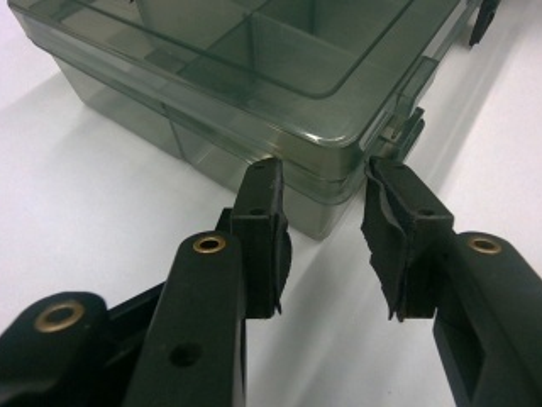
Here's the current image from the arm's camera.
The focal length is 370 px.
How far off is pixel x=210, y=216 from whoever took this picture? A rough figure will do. around 14 cm
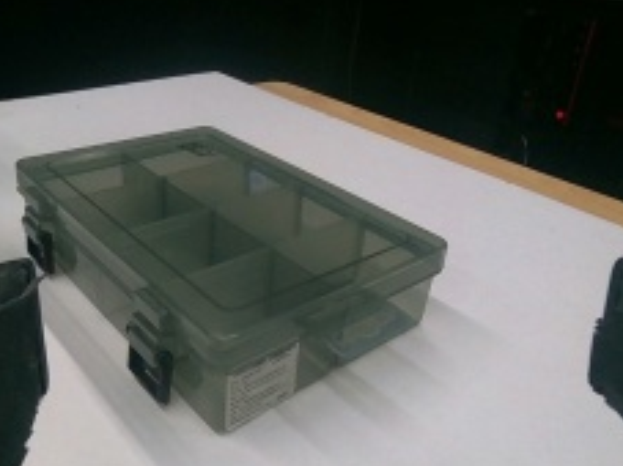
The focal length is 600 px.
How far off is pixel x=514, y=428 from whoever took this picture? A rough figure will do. around 25 cm
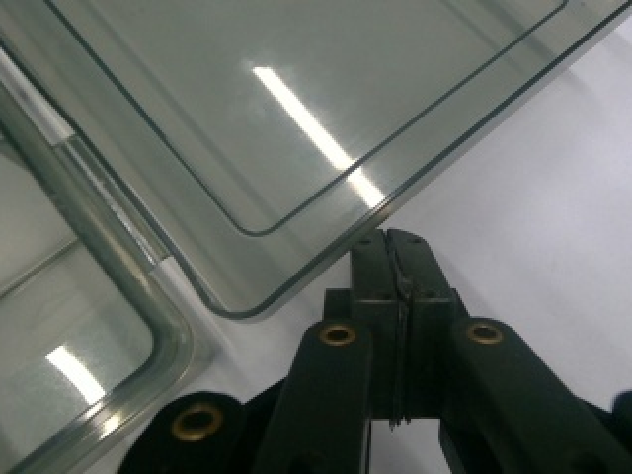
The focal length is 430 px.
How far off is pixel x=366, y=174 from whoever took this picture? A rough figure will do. around 12 cm
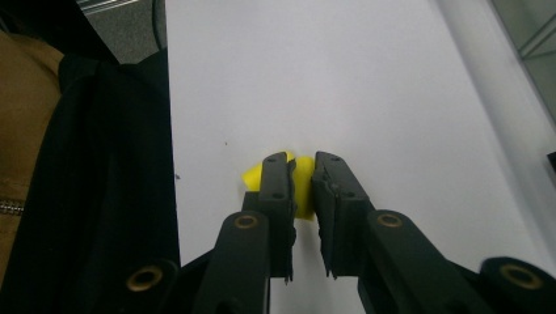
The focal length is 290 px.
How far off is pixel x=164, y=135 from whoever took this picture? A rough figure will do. around 23 cm
